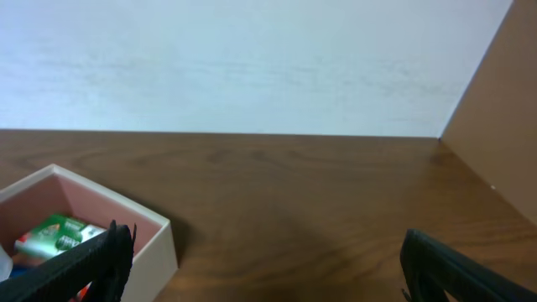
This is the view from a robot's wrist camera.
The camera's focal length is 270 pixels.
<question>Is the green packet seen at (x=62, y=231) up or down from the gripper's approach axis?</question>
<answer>down</answer>
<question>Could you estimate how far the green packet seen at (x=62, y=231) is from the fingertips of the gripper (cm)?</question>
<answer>35.9cm</answer>
